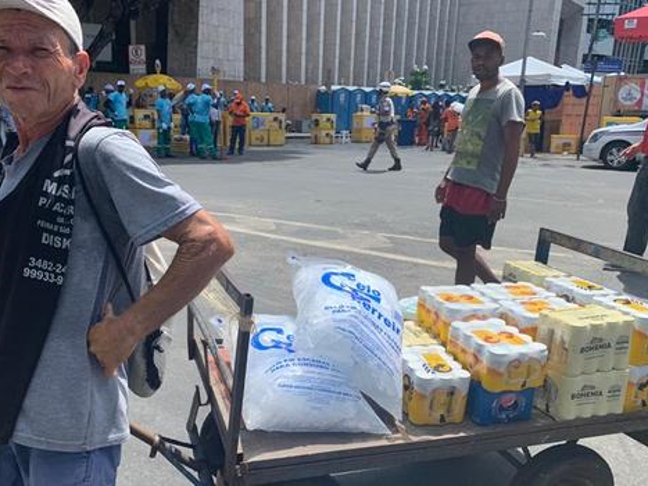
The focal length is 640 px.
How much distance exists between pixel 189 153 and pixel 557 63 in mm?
51508

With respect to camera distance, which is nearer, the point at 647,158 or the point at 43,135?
the point at 43,135

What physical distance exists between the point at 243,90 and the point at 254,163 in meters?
12.2

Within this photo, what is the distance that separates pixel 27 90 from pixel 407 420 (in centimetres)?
163

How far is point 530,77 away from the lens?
25.1 metres

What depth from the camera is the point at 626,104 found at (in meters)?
23.0

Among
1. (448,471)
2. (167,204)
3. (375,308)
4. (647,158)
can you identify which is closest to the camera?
(167,204)

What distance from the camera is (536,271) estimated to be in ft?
10.8

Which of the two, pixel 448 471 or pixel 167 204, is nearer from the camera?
pixel 167 204

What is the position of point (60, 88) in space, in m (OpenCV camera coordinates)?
(-0.66, -0.39, 1.57)

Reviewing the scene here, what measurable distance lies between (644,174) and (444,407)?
191 inches

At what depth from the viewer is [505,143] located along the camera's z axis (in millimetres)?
4250

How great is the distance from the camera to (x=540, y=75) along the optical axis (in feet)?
81.5

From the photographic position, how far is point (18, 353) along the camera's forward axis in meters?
1.53

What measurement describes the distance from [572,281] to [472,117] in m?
1.69

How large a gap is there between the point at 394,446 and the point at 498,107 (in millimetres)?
2760

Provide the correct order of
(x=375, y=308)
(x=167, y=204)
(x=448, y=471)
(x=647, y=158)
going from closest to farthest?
(x=167, y=204) < (x=375, y=308) < (x=448, y=471) < (x=647, y=158)

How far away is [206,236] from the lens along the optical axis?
4.92 feet

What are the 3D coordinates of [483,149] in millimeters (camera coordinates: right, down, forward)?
(1063, -626, 4309)

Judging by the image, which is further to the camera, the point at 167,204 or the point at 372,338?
the point at 372,338

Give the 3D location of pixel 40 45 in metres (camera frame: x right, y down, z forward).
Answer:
(-0.70, -0.49, 1.53)

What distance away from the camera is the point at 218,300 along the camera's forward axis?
2285 mm

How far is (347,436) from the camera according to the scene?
2.14m
